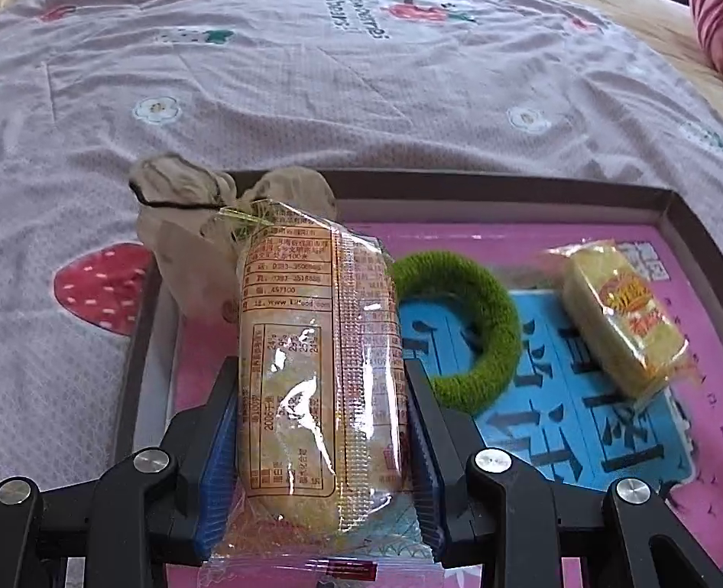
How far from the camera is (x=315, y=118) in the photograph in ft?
0.978

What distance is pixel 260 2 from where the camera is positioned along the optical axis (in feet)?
1.470

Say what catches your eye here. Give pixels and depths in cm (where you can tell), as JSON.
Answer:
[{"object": "green fuzzy ring", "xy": [458, 329]}, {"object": "lilac strawberry-print sheet", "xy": [259, 92], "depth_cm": 31.1}, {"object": "small yellow wrapped cake", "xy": [622, 322], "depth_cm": 19.0}, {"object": "beige crumpled cloth", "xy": [183, 215], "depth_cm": 16.2}, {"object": "long orange snack packet", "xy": [316, 375], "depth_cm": 10.2}]

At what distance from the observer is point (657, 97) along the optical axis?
0.410 meters

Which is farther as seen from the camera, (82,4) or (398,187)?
(82,4)

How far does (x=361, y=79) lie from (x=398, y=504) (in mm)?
319

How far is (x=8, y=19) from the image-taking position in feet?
1.325

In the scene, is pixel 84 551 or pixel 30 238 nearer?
pixel 84 551

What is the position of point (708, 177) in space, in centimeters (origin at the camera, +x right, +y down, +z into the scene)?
(30.8, -9.2, 32.3)

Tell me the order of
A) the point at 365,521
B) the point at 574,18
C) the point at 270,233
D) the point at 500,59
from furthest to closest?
the point at 574,18
the point at 500,59
the point at 270,233
the point at 365,521

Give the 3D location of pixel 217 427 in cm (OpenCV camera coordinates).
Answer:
(-2.9, 2.7, 9.0)

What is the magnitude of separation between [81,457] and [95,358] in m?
0.047

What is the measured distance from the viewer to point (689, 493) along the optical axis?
0.163 metres

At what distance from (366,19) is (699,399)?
1.494ft

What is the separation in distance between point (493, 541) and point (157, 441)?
0.429ft

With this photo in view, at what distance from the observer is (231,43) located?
36.5 cm

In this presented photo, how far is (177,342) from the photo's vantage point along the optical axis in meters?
0.185

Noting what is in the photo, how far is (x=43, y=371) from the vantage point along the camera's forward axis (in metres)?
0.170
